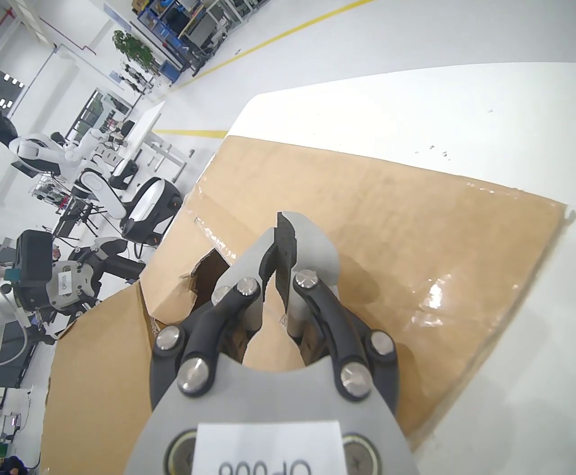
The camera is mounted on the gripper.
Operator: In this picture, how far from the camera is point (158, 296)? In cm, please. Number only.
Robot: 23.9
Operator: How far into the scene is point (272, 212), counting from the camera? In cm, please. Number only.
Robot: 17.0
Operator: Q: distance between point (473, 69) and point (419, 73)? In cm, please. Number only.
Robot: 7.6
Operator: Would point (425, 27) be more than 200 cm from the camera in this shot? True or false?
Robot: false
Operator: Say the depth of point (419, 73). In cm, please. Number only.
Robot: 31.7
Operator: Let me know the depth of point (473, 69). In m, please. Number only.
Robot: 0.262
